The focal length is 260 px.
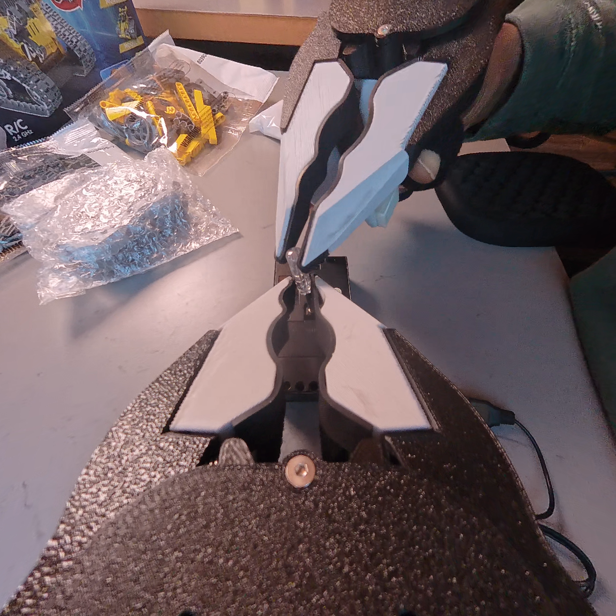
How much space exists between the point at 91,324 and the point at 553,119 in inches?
15.15

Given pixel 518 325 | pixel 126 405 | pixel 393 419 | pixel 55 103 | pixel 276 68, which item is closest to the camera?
pixel 393 419

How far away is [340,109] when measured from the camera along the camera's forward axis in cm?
12.4

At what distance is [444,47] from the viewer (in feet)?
0.36

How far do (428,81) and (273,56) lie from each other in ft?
1.57

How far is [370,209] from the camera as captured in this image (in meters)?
0.12

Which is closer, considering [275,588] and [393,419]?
[275,588]

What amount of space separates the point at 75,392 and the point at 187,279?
0.352 feet

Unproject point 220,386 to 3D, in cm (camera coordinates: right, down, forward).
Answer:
(-2.5, 2.3, 7.5)

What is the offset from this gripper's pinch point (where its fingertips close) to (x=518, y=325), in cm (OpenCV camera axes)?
(16.1, 2.8, 4.5)

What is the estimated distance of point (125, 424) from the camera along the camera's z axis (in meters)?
0.07

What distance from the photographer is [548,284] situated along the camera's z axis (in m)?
0.22

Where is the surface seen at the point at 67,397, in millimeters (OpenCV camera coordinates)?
(-159, 59, 171)

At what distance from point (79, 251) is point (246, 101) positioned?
0.30 m

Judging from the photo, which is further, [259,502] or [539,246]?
[539,246]

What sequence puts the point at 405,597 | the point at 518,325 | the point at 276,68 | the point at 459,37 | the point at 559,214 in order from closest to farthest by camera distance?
the point at 405,597, the point at 459,37, the point at 518,325, the point at 559,214, the point at 276,68

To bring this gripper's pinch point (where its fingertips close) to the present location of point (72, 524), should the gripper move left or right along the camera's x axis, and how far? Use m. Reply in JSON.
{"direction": "left", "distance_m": 0.044}

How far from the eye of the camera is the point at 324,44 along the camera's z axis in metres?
0.13

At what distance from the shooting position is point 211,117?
0.32 m

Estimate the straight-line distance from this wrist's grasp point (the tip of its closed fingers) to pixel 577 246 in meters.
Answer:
0.26

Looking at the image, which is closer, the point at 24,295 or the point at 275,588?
the point at 275,588

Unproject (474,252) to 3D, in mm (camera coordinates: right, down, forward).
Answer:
(151, -51, 235)

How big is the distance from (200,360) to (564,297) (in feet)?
0.90

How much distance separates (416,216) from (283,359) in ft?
0.65

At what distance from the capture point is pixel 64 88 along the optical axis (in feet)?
1.10

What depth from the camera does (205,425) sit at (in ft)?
0.21

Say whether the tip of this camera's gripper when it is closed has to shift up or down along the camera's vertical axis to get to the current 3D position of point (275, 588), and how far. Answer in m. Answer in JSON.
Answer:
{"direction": "down", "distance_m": 0.056}
